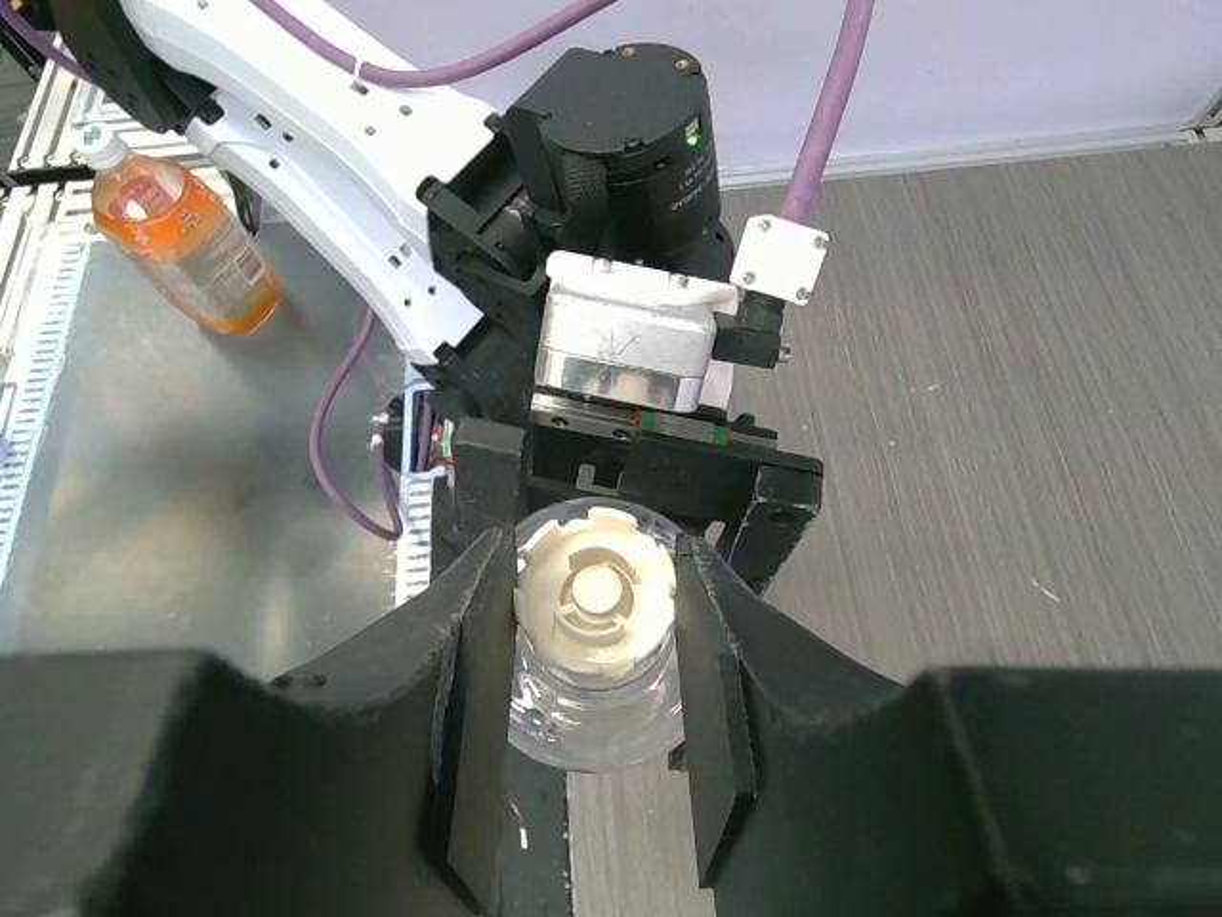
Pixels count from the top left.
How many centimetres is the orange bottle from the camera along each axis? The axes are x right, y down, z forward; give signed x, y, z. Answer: [-34.6, -18.3, 58.0]
